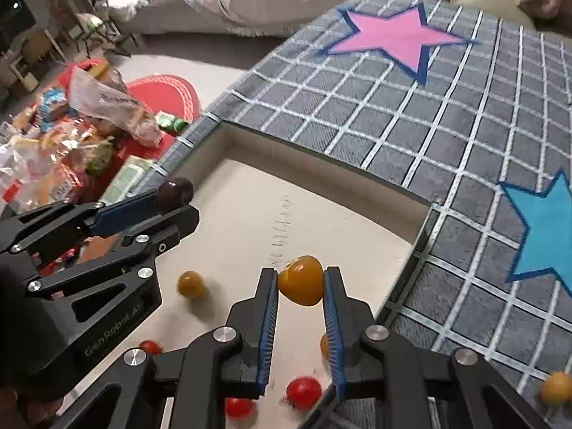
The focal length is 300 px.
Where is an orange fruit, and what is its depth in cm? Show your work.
Pixel: (301, 281)
Opposite edges: (300, 256), (300, 304)
Apparent span = 304 - 256 = 48 px
Actual span ~ 1.9 cm
Depth = focal length * actual span / apparent span = 300 * 1.9 / 48 = 11.9 cm
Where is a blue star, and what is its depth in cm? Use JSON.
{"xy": [542, 214], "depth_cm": 18.8}
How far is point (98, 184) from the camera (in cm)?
52.6
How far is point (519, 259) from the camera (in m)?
0.178
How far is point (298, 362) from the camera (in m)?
0.178
